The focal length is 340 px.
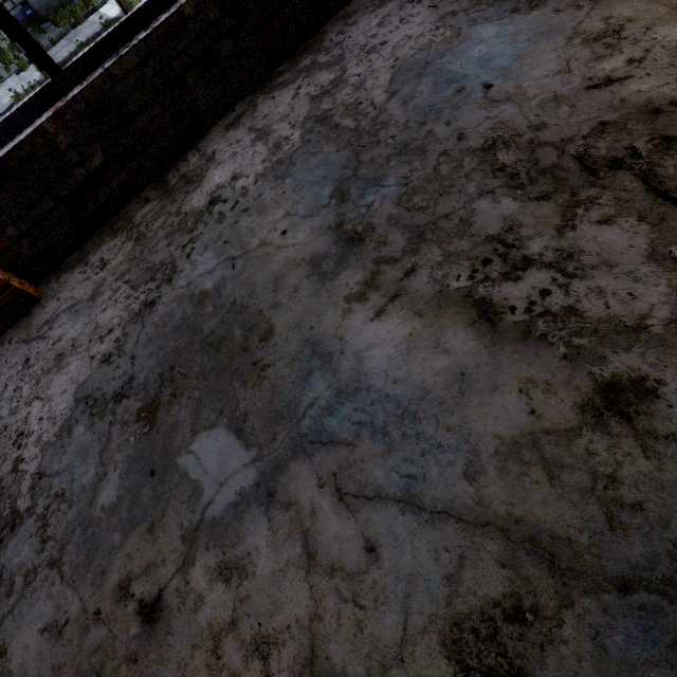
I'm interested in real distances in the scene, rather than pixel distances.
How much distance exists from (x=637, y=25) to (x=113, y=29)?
3.26 meters

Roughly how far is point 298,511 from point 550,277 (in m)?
1.42

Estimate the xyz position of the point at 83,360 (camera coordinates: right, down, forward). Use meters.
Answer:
(-1.63, 0.14, 2.16)

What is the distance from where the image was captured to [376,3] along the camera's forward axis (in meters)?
2.98

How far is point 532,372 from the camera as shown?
1.30 m

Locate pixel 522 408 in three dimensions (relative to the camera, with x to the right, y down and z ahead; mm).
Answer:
(680, 261, 1255)

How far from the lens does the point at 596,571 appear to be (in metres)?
1.01

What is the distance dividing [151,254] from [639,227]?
9.14 ft

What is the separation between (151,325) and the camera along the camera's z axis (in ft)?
6.89

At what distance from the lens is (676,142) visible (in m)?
1.52

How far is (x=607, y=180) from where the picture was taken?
60.7 inches

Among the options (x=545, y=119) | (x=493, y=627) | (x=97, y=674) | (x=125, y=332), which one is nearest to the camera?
(x=493, y=627)

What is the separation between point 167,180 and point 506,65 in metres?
2.58

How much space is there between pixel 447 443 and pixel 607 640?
0.65 metres

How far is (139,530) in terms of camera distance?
1533 millimetres

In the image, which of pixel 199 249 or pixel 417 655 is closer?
pixel 417 655

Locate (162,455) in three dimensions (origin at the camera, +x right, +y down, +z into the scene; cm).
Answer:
(-87, 58, 167)

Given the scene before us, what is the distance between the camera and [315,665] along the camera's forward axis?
3.68 ft

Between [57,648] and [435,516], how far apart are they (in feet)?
5.49

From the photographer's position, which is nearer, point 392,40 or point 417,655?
point 417,655

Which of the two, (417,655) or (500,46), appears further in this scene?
(500,46)

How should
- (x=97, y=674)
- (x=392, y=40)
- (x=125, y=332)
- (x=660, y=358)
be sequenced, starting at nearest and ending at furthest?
(x=660, y=358) → (x=97, y=674) → (x=125, y=332) → (x=392, y=40)

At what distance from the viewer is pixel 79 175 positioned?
2533 millimetres
